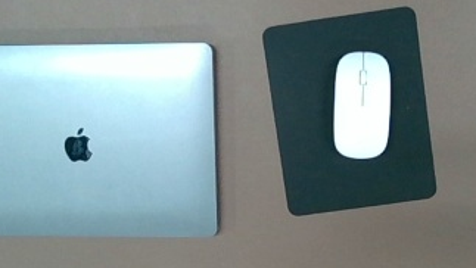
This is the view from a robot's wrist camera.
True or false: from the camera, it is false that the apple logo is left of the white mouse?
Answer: False
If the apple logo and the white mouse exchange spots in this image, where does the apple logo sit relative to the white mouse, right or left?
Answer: Right
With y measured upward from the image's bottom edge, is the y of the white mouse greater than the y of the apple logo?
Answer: Yes
